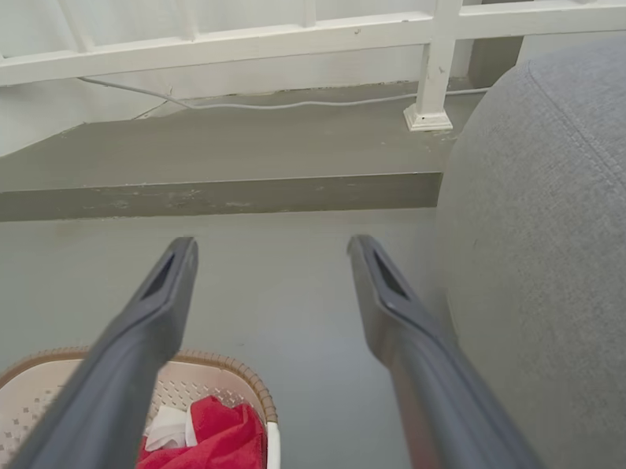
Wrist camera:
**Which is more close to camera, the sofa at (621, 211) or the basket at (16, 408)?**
The sofa

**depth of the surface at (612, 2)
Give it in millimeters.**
573 mm

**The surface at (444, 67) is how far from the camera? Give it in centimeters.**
63.4 cm

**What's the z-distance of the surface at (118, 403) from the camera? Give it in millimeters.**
62 mm

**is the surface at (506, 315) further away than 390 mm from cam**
No

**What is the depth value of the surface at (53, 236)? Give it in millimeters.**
662 mm

